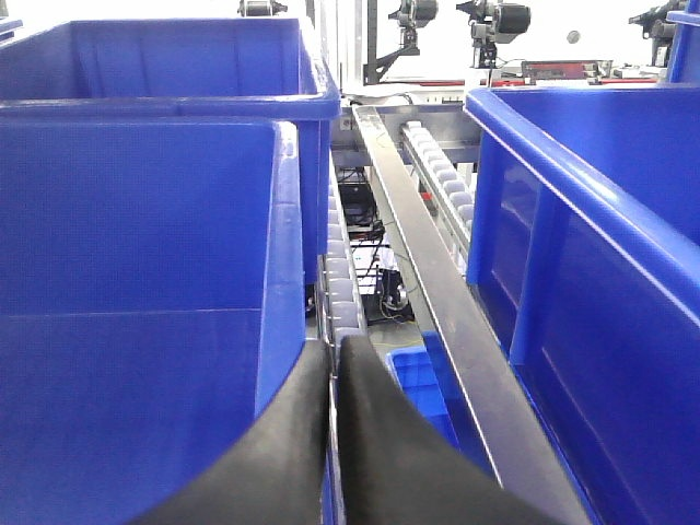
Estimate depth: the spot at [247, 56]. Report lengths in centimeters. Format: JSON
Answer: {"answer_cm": 80.5}
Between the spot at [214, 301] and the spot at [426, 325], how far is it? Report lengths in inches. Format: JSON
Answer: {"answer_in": 6.6}
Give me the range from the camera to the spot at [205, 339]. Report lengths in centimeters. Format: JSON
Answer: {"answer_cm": 40.7}
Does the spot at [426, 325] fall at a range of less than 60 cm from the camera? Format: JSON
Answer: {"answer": true}
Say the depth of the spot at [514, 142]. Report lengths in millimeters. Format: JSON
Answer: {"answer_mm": 318}
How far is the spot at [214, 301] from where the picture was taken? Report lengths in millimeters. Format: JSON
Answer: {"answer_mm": 433}
